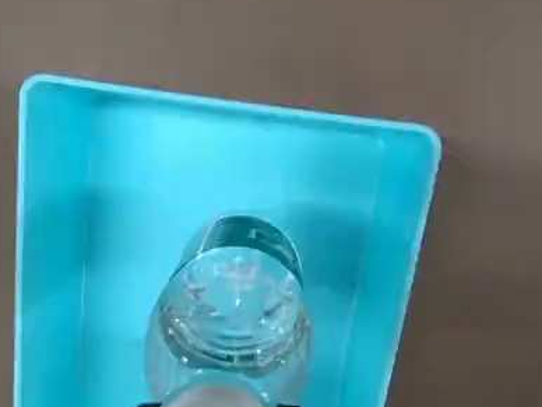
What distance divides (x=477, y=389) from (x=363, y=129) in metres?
0.240

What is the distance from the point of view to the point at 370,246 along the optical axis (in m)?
0.417

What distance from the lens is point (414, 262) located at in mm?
327

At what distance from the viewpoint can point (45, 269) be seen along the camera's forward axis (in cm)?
35.6

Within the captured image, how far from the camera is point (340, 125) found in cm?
40.3

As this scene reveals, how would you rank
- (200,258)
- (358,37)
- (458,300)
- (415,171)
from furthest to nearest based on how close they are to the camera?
(458,300)
(358,37)
(415,171)
(200,258)

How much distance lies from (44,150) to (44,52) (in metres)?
0.105

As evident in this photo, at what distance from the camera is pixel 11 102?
407mm

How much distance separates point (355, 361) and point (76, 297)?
0.733ft

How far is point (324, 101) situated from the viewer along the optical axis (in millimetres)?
409

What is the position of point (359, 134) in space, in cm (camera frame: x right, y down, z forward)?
(6.5, -5.0, 41.0)

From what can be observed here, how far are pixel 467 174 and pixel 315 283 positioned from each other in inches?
5.60

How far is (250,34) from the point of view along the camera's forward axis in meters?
0.401

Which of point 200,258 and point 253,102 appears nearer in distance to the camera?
point 200,258

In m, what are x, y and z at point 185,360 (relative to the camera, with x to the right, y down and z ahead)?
(-0.028, 0.052, 0.175)

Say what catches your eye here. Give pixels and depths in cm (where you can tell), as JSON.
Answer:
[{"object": "blue tray", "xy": [52, 279], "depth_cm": 36.7}, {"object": "water bottle", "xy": [228, 311]}]

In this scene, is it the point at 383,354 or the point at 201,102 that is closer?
the point at 201,102

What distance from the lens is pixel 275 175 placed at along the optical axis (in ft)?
1.366
